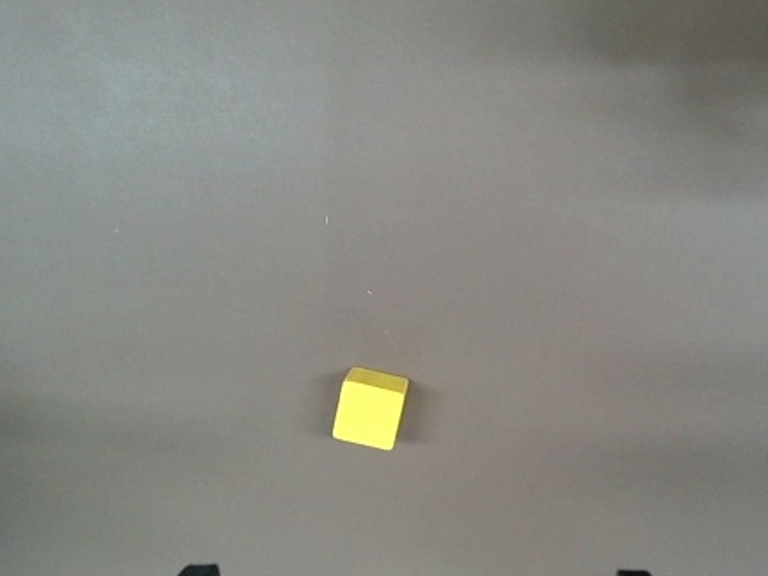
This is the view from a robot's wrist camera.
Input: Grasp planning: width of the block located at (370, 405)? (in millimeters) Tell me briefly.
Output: A grasp on the block located at (370, 405) requires a jaw opening of about 51 millimeters.
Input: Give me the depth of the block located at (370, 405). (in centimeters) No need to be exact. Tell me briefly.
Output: In this image, the depth of the block located at (370, 405) is roughly 53 centimeters.
